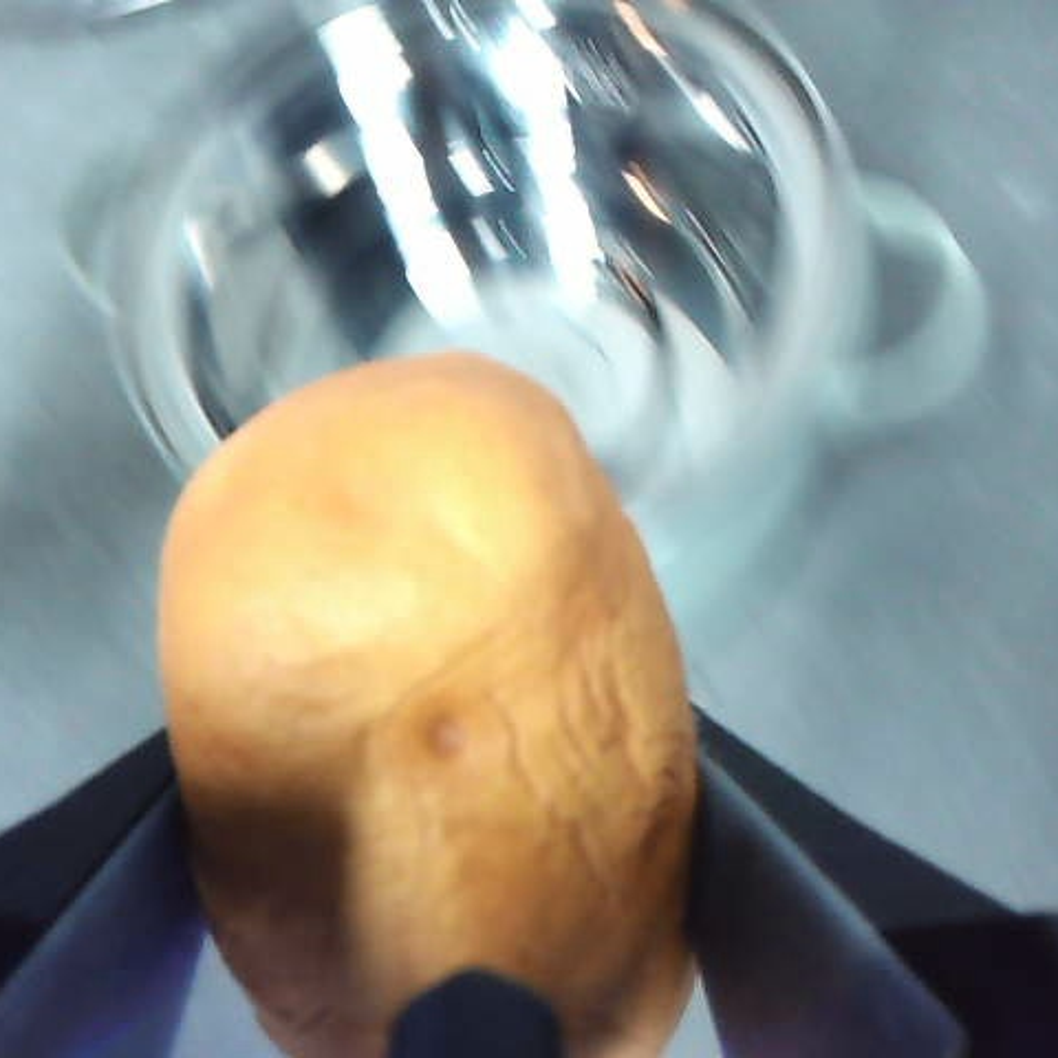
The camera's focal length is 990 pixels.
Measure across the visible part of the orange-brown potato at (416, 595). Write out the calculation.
Real span ~ 6.0 cm
Edge pixels: (390, 362), (459, 969)
Apparent span = sqrt((459 - 390)**2 + (969 - 362)**2) = 611 px
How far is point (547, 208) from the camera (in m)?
0.40
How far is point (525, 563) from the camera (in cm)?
9.2
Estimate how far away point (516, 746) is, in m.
0.09
